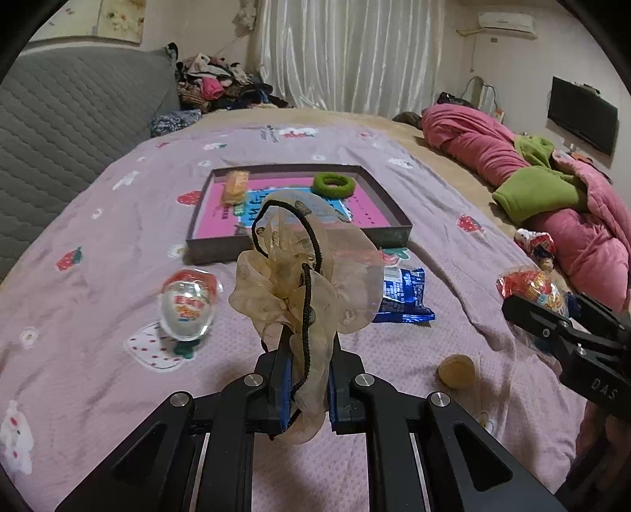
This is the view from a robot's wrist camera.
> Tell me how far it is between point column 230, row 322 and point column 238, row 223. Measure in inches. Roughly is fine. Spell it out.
seven inches
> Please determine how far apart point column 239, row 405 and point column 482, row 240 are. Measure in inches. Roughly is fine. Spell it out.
seventeen inches
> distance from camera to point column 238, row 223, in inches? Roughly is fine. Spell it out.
fourteen inches
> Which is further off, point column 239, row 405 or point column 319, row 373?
point column 319, row 373
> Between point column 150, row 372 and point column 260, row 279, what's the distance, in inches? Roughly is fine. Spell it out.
six inches
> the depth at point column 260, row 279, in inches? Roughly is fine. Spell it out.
four inches
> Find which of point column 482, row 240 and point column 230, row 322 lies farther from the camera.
point column 482, row 240
